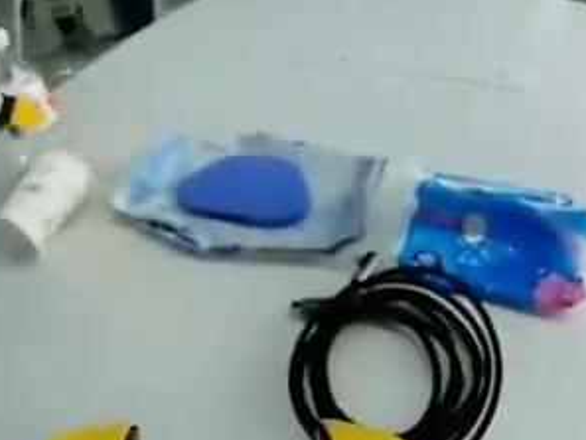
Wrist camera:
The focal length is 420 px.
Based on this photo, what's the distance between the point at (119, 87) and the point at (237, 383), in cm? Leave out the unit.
51.0
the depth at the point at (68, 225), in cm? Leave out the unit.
33.3
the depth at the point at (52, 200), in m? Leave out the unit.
0.292
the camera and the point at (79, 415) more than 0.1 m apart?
yes
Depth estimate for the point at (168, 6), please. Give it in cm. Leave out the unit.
242.6
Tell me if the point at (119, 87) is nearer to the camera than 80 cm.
yes
